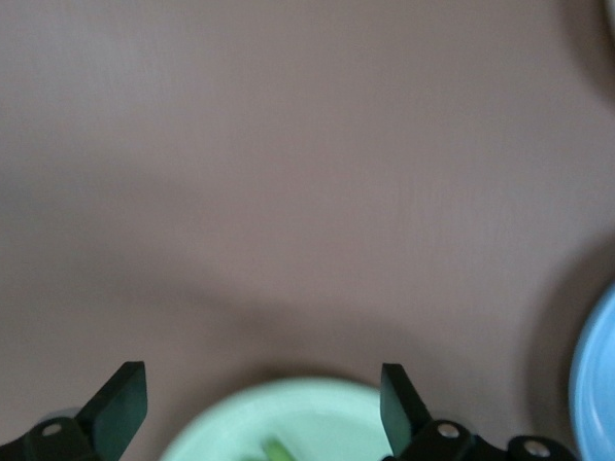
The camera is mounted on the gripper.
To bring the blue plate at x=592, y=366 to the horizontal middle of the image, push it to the left.
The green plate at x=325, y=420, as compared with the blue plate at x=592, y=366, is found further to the left in the image.
